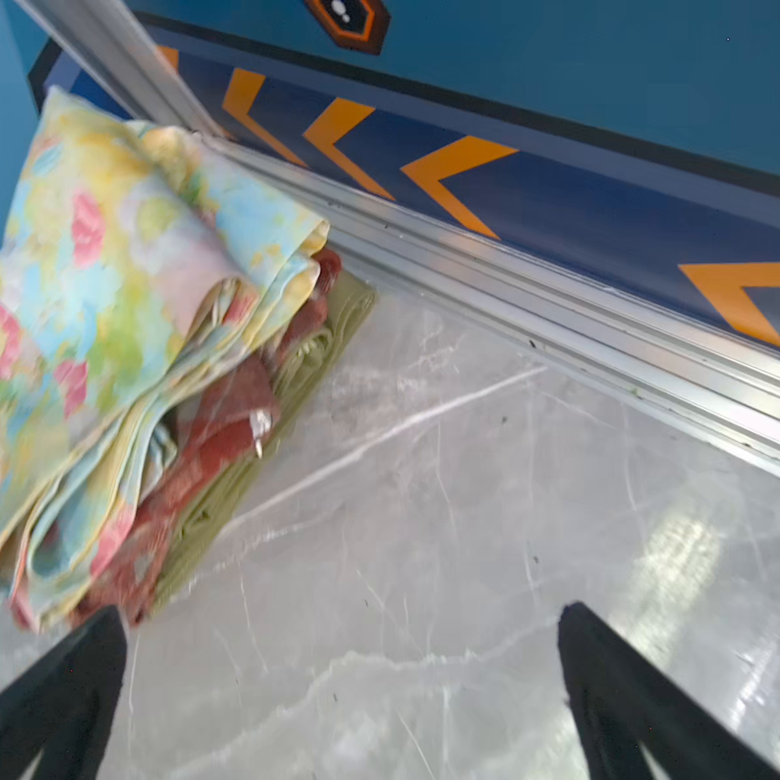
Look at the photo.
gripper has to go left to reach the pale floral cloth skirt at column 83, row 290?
yes
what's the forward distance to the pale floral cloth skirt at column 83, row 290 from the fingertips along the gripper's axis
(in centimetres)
About 16.5 cm.
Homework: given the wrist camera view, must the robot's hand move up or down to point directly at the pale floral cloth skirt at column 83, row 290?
The answer is up.
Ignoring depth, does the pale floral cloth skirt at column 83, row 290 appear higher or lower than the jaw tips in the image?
In the image, the pale floral cloth skirt at column 83, row 290 appears higher than the jaw tips.
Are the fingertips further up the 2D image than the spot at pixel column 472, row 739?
Yes.
